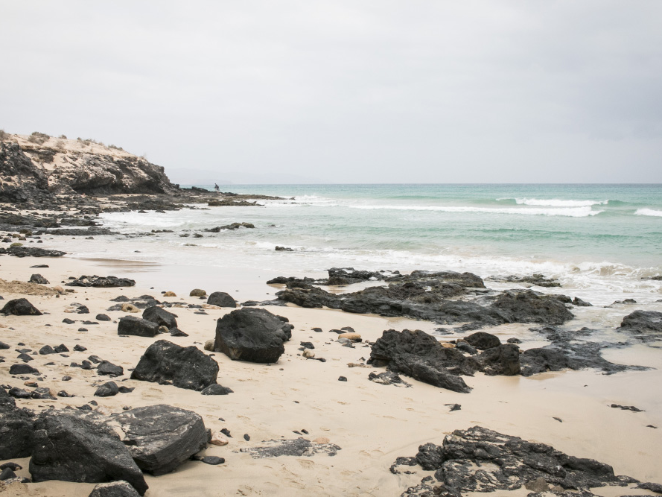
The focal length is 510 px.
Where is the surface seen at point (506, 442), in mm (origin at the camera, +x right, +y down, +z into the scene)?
(1212, 1335, 3536)

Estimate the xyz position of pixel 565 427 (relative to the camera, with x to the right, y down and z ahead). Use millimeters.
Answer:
(2033, 1550, 4448)

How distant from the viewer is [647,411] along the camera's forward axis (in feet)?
16.4

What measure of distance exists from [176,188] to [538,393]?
52.2 metres

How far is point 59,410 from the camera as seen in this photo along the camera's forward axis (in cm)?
317

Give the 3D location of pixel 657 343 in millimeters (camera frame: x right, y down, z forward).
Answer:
(4763, 1389, 7482)

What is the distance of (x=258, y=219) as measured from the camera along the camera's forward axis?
3118 centimetres

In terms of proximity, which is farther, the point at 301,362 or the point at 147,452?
the point at 301,362

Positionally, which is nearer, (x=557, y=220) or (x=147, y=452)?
(x=147, y=452)

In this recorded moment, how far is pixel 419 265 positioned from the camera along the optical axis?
1529 cm

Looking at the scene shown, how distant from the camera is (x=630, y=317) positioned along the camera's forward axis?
27.7 ft

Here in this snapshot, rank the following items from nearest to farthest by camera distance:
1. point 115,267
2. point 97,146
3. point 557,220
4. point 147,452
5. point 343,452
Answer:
point 147,452
point 343,452
point 115,267
point 557,220
point 97,146

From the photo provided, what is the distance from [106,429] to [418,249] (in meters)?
16.2

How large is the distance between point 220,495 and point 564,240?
20052 mm

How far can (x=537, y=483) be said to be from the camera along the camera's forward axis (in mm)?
3157

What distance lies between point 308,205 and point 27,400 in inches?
1846

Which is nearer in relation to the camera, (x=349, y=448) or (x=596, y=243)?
(x=349, y=448)

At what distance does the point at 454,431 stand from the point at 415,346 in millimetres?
2348

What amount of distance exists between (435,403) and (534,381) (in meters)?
1.68

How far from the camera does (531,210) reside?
40896mm

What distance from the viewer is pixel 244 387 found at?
4.68 meters

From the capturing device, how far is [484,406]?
4.87 metres

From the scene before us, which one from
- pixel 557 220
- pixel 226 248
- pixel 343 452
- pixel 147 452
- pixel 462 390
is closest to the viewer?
pixel 147 452
